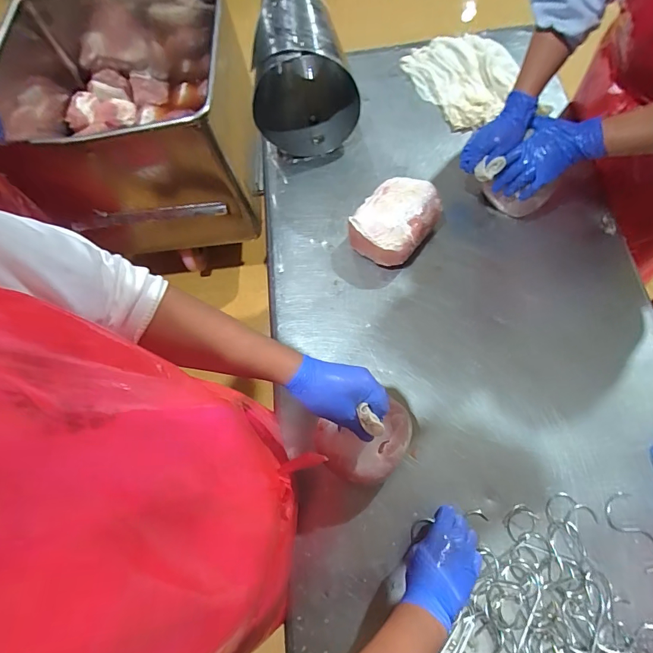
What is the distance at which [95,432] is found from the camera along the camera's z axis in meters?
0.235

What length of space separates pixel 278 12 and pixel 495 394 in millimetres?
907

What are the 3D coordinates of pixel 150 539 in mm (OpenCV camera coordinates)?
(-107, 133, 240)

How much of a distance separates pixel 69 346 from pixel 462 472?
56.3 centimetres

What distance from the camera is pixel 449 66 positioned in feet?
3.113

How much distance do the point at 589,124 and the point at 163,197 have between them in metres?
1.352

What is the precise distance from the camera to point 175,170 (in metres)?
1.403

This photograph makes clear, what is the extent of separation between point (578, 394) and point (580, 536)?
224 millimetres

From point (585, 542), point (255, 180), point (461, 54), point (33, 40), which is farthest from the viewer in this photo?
point (33, 40)

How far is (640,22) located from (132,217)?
1.327 m

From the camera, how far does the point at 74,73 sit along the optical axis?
1660 millimetres

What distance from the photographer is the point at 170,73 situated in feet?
6.054

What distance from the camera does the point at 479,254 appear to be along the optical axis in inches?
30.16

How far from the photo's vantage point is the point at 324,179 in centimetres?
88.7

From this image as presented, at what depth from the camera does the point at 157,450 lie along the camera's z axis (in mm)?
274

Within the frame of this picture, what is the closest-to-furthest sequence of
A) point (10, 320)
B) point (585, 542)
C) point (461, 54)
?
point (10, 320) < point (585, 542) < point (461, 54)

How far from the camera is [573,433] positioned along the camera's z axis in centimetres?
58.6

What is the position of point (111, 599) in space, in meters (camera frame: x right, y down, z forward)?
(-0.111, 0.143, 0.201)

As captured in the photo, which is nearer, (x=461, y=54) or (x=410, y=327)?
(x=410, y=327)

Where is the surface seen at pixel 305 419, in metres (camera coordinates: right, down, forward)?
(-0.034, 0.171, 0.698)

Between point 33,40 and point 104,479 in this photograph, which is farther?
point 33,40

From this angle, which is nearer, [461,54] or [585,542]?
[585,542]

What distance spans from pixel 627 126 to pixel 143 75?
165.7 cm
